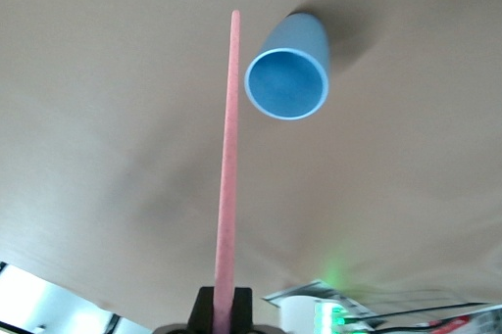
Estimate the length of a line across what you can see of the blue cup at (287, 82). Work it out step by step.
True size ≈ 10.7 cm
Edges: (287, 17), (287, 119)
Size in the image = 119 − 17 = 102 px
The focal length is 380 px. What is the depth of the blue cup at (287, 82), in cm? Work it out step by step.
Depth = focal length × true size ÷ size in the image = 380 × 10.7 ÷ 102 = 39.9 cm
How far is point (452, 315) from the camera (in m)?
0.778
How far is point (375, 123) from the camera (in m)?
0.490
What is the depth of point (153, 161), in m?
0.643
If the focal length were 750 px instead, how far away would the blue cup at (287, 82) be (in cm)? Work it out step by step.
Depth = focal length × true size ÷ size in the image = 750 × 10.7 ÷ 102 = 78.7 cm
